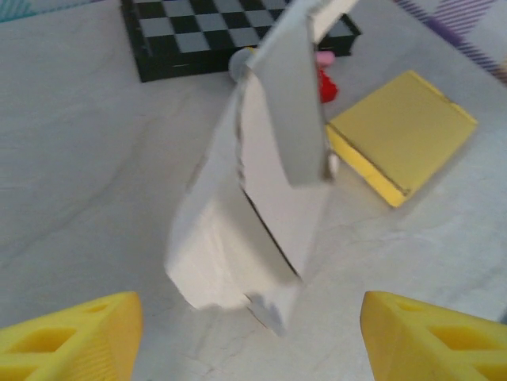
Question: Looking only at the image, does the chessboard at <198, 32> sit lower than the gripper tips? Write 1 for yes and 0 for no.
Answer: 0

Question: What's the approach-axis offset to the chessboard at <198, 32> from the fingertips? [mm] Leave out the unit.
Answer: 431

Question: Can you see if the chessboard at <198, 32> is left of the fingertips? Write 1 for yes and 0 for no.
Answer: 1

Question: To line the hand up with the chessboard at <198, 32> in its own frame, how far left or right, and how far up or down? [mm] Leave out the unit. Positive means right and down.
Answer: (-72, -83)

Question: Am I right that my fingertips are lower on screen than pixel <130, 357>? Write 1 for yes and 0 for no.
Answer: 0

